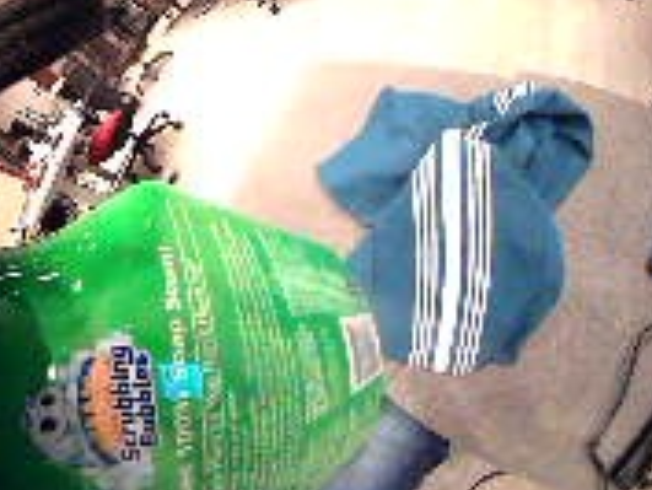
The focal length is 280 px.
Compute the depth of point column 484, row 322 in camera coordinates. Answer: 24.5 centimeters
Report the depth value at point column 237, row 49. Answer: 164.3 centimeters
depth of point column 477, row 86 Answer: 30.3 centimeters
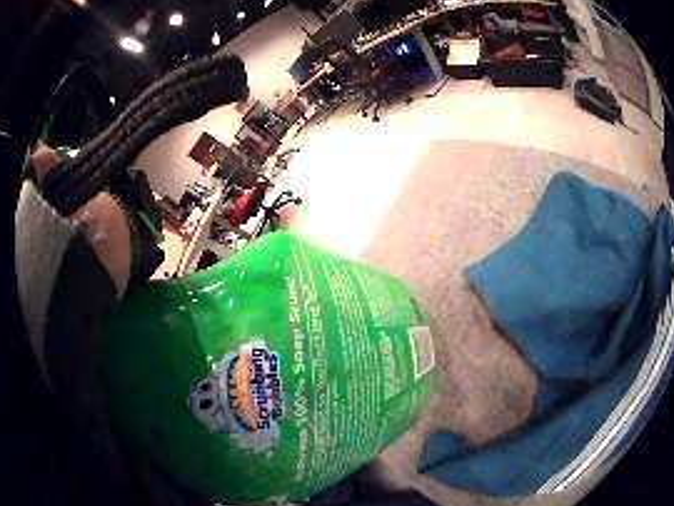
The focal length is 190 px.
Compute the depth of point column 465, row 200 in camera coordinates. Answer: 21.0 centimeters
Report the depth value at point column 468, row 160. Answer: 22.6 centimeters
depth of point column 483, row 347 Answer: 13.4 centimeters
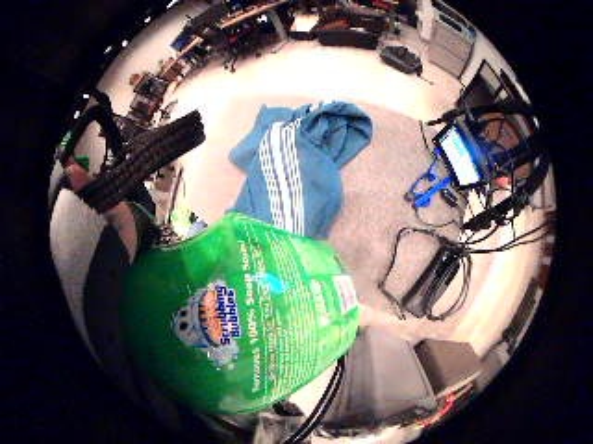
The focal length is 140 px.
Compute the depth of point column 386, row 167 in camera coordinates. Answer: 24.3 centimeters
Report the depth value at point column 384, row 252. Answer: 24.2 centimeters
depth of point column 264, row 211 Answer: 28.4 centimeters
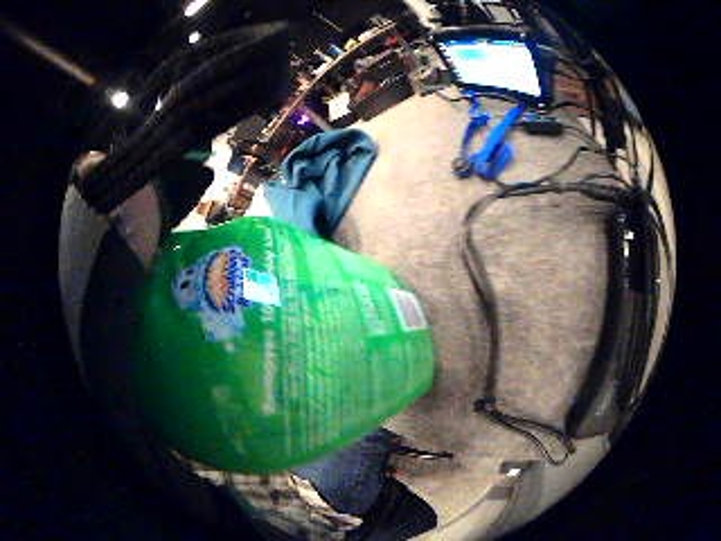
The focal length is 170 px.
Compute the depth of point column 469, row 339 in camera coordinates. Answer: 10.2 centimeters
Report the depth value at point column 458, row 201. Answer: 14.2 centimeters
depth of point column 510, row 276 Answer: 9.9 centimeters
